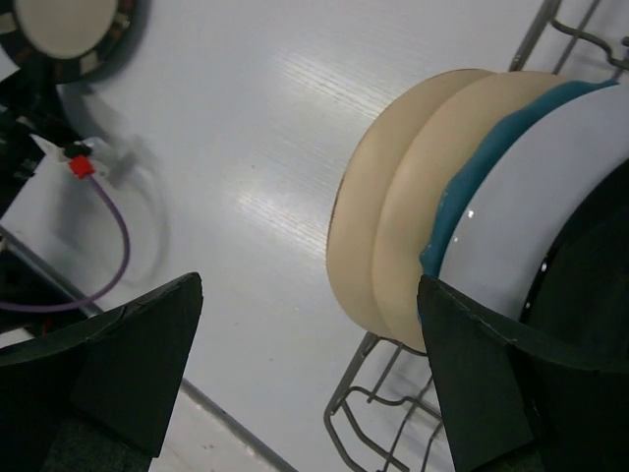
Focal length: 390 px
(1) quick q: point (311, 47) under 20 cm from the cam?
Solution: no
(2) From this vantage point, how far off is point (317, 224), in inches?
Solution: about 15.4 in
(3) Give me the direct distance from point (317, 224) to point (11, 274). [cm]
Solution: about 49.2 cm
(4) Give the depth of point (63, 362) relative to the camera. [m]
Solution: about 0.071 m
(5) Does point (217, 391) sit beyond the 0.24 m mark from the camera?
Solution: yes
